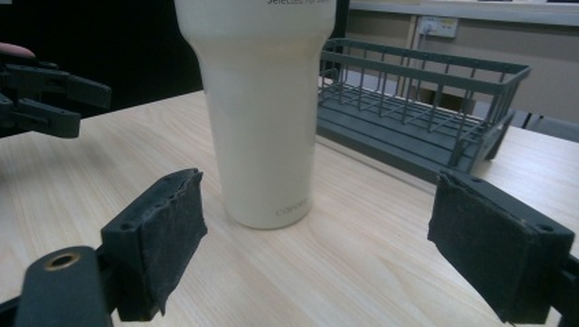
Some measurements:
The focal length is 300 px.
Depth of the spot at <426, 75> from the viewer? 27.2 cm
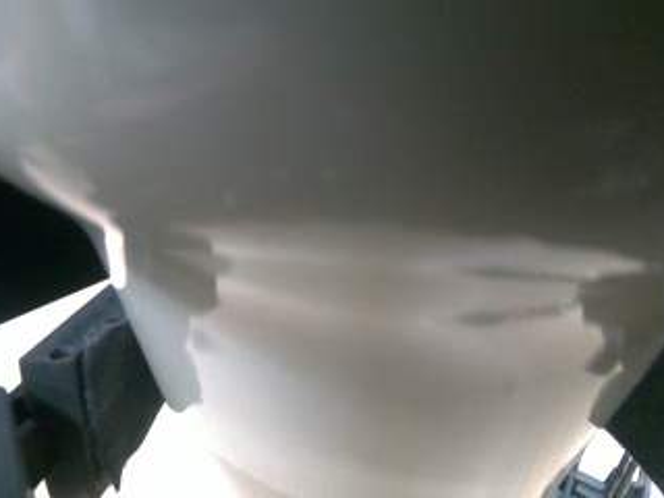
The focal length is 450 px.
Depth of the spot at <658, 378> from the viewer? 7.1 cm
